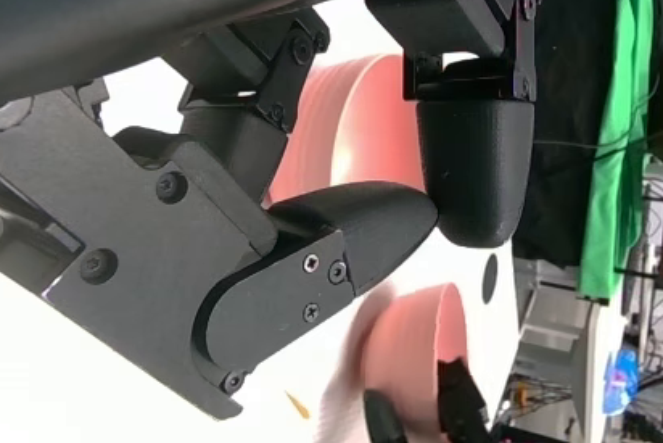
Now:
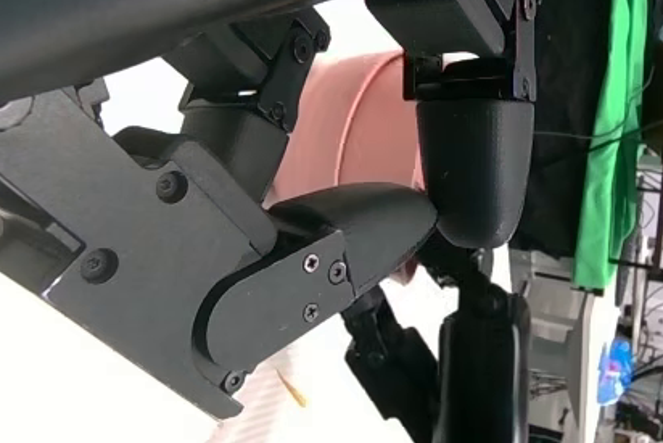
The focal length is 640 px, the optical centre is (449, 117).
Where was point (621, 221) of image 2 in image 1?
[627, 230]
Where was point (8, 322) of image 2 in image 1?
[15, 335]
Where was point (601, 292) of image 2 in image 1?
[606, 301]
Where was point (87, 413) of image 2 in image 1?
[91, 424]
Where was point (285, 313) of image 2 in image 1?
on the gripper
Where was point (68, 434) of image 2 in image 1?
out of view
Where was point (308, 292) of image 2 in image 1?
on the gripper
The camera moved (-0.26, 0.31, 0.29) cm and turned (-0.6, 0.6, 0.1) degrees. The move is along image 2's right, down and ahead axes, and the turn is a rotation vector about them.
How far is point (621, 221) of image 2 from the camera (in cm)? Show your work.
In image 1: (627, 230)
Lens distortion: small
Without the rotation = (627, 230) rotated by (0.6, -0.6, -0.1) degrees = (620, 222)
Shift in x = 620 - 621 = -1 px, too small to triangulate
Depth ≈ 120.0 cm
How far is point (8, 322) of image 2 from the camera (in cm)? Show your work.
In image 1: (15, 335)
Lens distortion: too large to triangulate
Depth ≈ 20.2 cm
